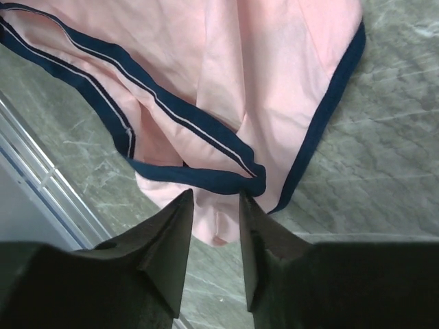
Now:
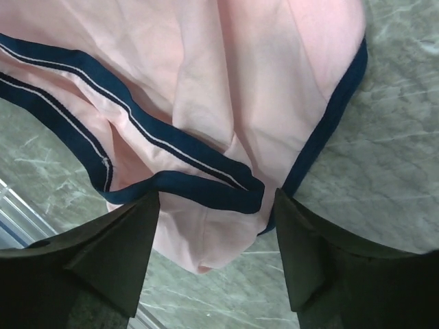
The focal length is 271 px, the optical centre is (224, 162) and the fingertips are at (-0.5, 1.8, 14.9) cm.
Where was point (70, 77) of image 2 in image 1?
[110, 66]
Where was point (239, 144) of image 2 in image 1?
[249, 124]
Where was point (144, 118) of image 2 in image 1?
[169, 100]
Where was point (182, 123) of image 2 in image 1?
[204, 103]
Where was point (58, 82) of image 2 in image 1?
[104, 70]
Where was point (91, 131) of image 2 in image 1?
[122, 109]
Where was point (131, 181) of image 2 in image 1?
[159, 159]
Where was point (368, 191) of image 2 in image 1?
[373, 170]
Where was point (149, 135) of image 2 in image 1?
[173, 114]
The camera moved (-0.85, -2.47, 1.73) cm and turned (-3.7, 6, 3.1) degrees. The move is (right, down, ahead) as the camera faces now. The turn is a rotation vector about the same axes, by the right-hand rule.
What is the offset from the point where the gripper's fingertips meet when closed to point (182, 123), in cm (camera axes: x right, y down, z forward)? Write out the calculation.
In image 1: (204, 103)
Lens distortion: small
Without the rotation = (204, 103) rotated by (3.7, -6, -3.1) degrees = (171, 85)
Disparity in y = 85 - 123 = -38 px
Pixels from centre = 85 - 162 = -77 px
Depth = (focal length · move down - pixels from centre · move ahead) / disparity = (271 · (-2.47) - (-77) · 1.73) / (-38) = (-669.37 - (-133.21)) / (-38) = -536.16 / (-38) = 14.1 cm
Right of the camera = (x - centre x) · depth / focal length = (182 - 224) · 14.1 / 271 = -2.2 cm
Down from the camera = (y - centre y) · depth / focal length = (123 - 162) · 14.1 / 271 = -2.0 cm
From the fingertips = (right, down, depth) - fingertips = (-2.2, -2.0, 14.1) - (-0.5, 1.8, 14.9) = (-1.7, -3.8, -0.8) cm
Between the fingers? no
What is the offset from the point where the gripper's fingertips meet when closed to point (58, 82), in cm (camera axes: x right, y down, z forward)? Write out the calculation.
In image 1: (104, 70)
Lens distortion: small
Without the rotation = (104, 70) rotated by (3.7, -6, -3.1) degrees = (59, 52)
Disparity in y = 52 - 82 = -30 px
Pixels from centre = 52 - 162 = -110 px
Depth = (focal length · move down - pixels from centre · move ahead) / disparity = (271 · (-2.47) - (-110) · 1.73) / (-30) = (-669.37 - (-190.3)) / (-30) = -479.07 / (-30) = 16.0 cm
Right of the camera ≈ -10.0 cm
Down from the camera ≈ -4.8 cm
From the fingertips = (right, down, depth) - fingertips = (-10.0, -4.8, 16.0) - (-0.5, 1.8, 14.9) = (-9.5, -6.6, 1.1) cm
Between the fingers? no
